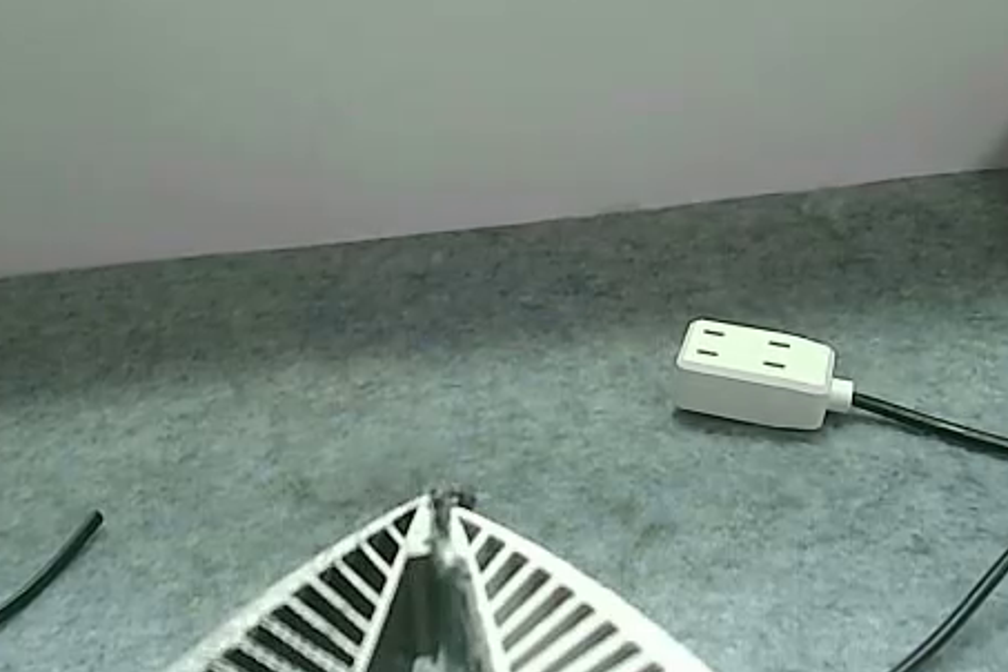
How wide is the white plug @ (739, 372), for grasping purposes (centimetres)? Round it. 3 centimetres
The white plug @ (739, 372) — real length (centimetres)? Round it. 6 centimetres
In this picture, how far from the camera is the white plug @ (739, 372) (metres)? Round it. 0.32 metres
